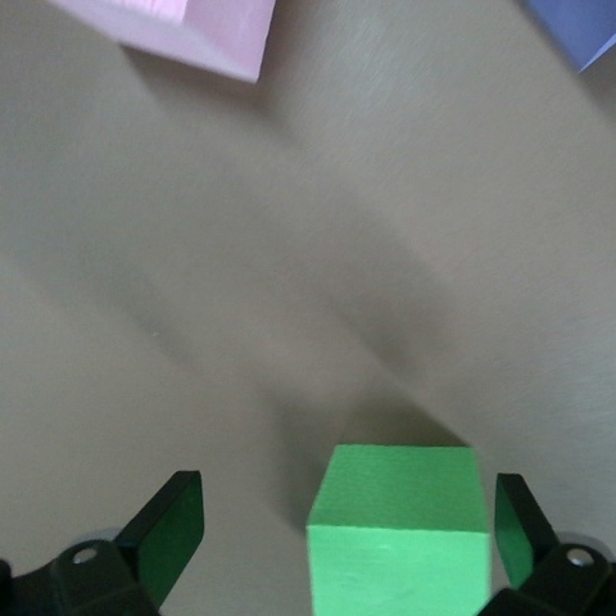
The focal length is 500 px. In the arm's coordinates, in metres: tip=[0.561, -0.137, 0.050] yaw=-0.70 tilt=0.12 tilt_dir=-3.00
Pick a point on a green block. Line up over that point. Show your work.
Green block: at (397, 522)
Where the gripper would land: (366, 431)
Offset right in the picture ≈ 0.016 m
Offset up in the picture ≈ -0.008 m
Picture right, in the arm's axes = (cos(yaw), sin(yaw)) = (cos(-0.70), sin(-0.70)) = (0.765, -0.644)
Picture up, in the arm's axes = (-sin(yaw), cos(yaw)) = (0.644, 0.765)
Move = offset right × picture right + offset up × picture up = 0.016 × (0.765, -0.644) + (-0.008) × (0.644, 0.765) = (0.007, -0.016) m
New position = tip + move = (0.561, -0.137) + (0.007, -0.016) = (0.568, -0.153) m
Distance to move = √(0.007² + (-0.016)²) = 0.017 m
Lined up before the move (within 0.02 m)? 0.017 < 0.02, so yes
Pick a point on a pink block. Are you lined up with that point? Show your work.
Pink block: at (214, 35)
Where the gripper would land: (366, 431)
Offset right in the picture ≈ -0.039 m
Offset up in the picture ≈ 0.149 m
Picture right, in the arm's axes = (cos(yaw), sin(yaw)) = (cos(-0.70), sin(-0.70)) = (0.765, -0.644)
Picture up, in the arm's axes = (-sin(yaw), cos(yaw)) = (0.644, 0.765)
Move = offset right × picture right + offset up × picture up = -0.039 × (0.765, -0.644) + 0.149 × (0.644, 0.765) = (0.066, 0.139) m
New position = tip + move = (0.561, -0.137) + (0.066, 0.139) = (0.627, 0.002) m
Distance to move = √(0.066² + 0.139²) = 0.154 m
Lined up (within 0.02 m)? 0.154 ≥ 0.02, so no
